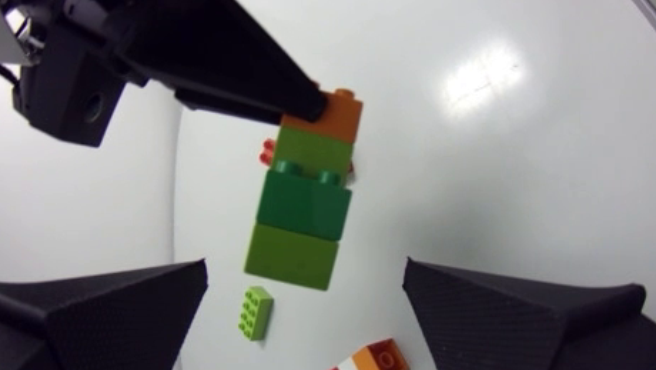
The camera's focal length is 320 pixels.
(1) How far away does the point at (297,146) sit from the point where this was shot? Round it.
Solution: 13 cm.
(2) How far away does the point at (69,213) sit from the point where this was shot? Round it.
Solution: 56 cm.
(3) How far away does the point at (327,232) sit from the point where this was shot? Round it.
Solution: 11 cm.
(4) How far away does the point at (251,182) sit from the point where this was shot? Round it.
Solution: 44 cm.
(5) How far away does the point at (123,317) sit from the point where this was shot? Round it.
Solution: 6 cm.
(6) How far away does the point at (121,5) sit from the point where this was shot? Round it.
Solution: 9 cm.
